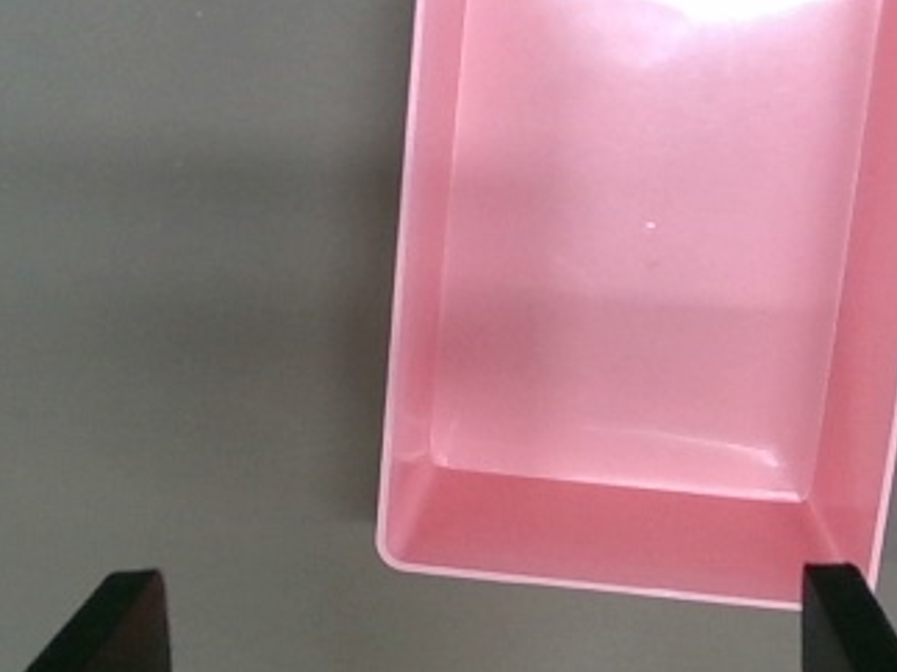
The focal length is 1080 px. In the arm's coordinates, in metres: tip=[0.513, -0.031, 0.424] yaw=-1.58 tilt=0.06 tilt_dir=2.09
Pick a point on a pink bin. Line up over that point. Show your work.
Pink bin: at (676, 118)
Where the gripper would land: (567, 188)
Gap right in the picture ≈ 0.059 m
Gap up in the picture ≈ 0.039 m
Picture right, in the arm's axes = (cos(yaw), sin(yaw)) = (cos(-1.58), sin(-1.58)) = (-0.009, -1.000)
Picture up, in the arm's axes = (-sin(yaw), cos(yaw)) = (1.000, -0.009)
Move = gap right × picture right + gap up × picture up = 0.059 × (-0.009, -1.000) + 0.039 × (1.000, -0.009) = (0.038, -0.059) m
Target = tip + move = (0.513, -0.031) + (0.038, -0.059) = (0.551, -0.090) m
Distance to move = √(0.038² + (-0.059)²) = 0.070 m
Already lined up (within 0.02 m)? 0.070 ≥ 0.02, so no
